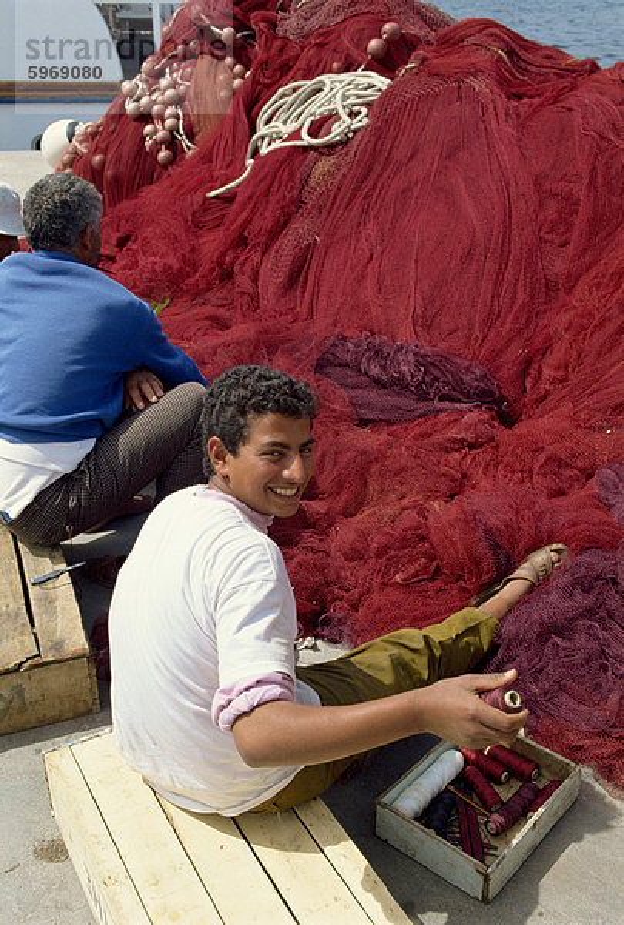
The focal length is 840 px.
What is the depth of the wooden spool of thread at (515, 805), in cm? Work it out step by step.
Endpoints: (489, 833), (537, 785)
Physical size ≈ 15.2 cm
Apparent size = √((537 − 489)² + (833 − 785)²) = 68 px
Depth = focal length × physical size ÷ apparent size = 840 × 15.2 ÷ 68 = 187.8 cm
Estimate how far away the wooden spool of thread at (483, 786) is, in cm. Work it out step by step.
Endpoints: (467, 766), (496, 809)
Physical size ≈ 12.2 cm
Apparent size = √((496 − 467)² + (809 − 766)²) = 52 px
Depth = focal length × physical size ÷ apparent size = 840 × 12.2 ÷ 52 = 197.1 cm
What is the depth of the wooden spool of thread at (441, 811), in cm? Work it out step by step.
Endpoints: (449, 790), (436, 834)
Physical size ≈ 10.3 cm
Apparent size = √((449 − 436)² + (834 − 790)²) = 46 px
Depth = focal length × physical size ÷ apparent size = 840 × 10.3 ÷ 46 = 188.1 cm
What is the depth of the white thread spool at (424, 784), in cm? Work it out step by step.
Endpoints: (399, 814), (461, 752)
Physical size ≈ 19.9 cm
Apparent size = √((461 − 399)² + (814 − 752)²) = 88 px
Depth = focal length × physical size ÷ apparent size = 840 × 19.9 ÷ 88 = 190.0 cm
